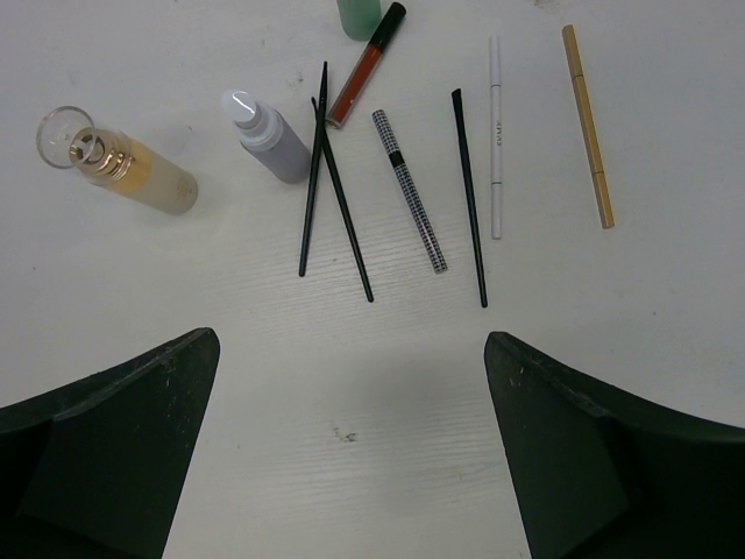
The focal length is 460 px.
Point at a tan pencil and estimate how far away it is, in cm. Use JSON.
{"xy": [588, 128], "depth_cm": 32.4}
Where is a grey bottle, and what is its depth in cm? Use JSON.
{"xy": [270, 140], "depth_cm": 26.8}
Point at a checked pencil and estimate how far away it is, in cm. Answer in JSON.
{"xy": [410, 192], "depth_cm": 32.9}
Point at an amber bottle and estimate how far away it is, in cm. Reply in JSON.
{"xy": [128, 169], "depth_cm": 27.3}
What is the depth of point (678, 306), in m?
0.31
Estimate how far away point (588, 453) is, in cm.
8.1
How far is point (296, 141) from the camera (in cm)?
30.4
